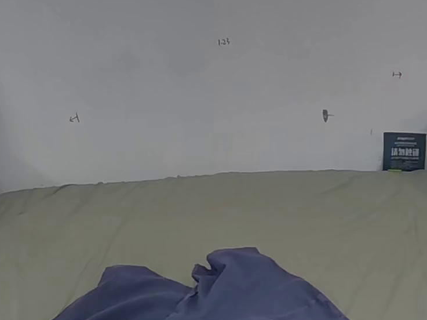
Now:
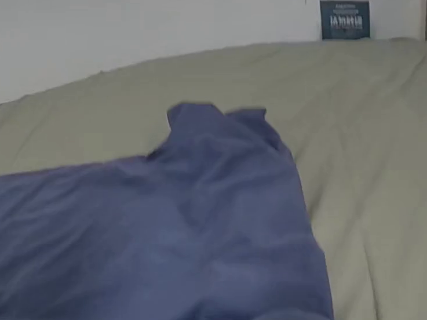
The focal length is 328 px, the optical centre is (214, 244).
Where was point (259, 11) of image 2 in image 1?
[328, 137]
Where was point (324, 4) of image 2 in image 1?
[387, 136]
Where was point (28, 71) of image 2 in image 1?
[104, 160]
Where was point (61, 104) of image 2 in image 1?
[144, 203]
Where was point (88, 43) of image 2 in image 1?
[167, 146]
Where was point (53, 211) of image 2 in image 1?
out of view
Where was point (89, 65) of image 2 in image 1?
[165, 166]
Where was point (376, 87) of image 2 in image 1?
out of view
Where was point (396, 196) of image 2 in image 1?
out of view
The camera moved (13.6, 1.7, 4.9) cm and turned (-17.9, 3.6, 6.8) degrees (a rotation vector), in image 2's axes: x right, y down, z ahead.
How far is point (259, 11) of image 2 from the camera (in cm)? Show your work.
Match in image 1: (328, 137)
Lens distortion: too large to triangulate
Depth ≈ 89.7 cm
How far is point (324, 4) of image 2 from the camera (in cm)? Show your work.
Match in image 1: (387, 136)
Lens distortion: too large to triangulate
Depth ≈ 86.0 cm
